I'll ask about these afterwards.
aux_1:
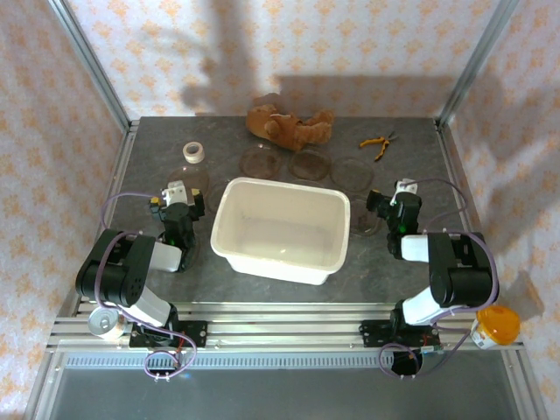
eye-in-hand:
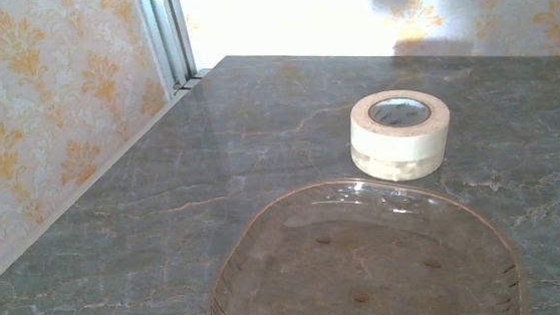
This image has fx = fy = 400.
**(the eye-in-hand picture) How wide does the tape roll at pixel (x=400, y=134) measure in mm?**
~64 millimeters.

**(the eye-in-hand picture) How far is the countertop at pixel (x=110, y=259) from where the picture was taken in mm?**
~254 millimeters.

